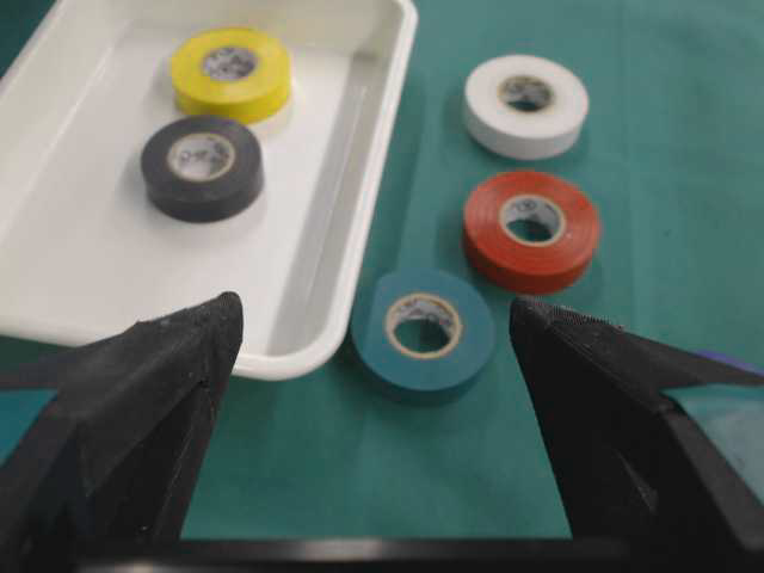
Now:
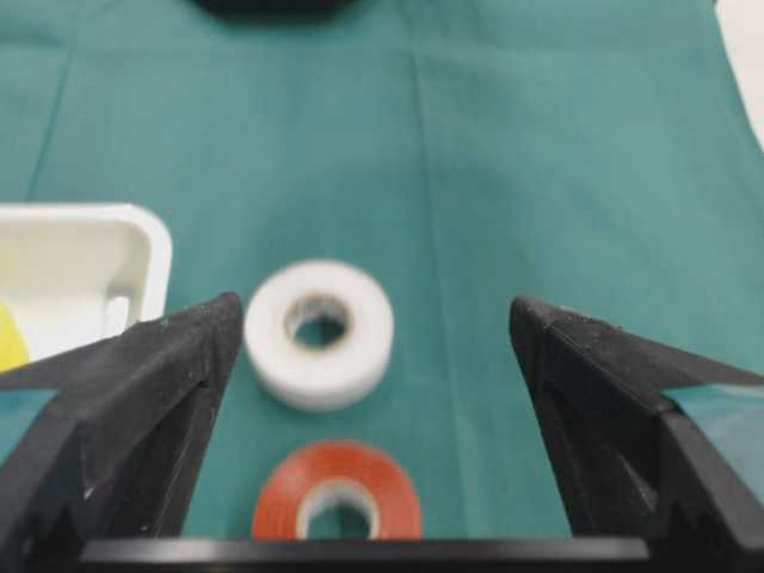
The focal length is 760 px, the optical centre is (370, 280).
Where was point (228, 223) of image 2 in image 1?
[452, 29]
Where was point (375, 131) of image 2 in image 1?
out of view
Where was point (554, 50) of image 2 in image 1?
out of view
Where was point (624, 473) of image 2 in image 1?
on the gripper
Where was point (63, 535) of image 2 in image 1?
on the gripper
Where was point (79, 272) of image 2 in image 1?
[334, 38]
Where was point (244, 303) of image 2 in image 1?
[461, 83]
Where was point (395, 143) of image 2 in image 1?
out of view
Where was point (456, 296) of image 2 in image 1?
[639, 105]
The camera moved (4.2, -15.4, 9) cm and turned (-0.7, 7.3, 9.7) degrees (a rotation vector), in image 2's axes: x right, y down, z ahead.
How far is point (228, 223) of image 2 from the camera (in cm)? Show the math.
Same point in image 1: (452, 29)
Lens distortion: small
Without the rotation = (452, 29) rotated by (0.7, -7.3, -9.7) degrees = (311, 17)
Disparity in y = 17 − 223 = -206 px
Pixels from centre = 17 − 280 = -263 px
Depth = (focal length × move down − pixels from centre × move ahead) / disparity = (760 × (-15.4) − (-263) × 9) / (-206) = (-11704 − (-2367)) / (-206) = -9337 / (-206) = 45.3 cm
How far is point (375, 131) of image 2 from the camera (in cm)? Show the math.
Same point in image 1: out of view, so can't triangulate
Depth by eye ≈ 49.7 cm
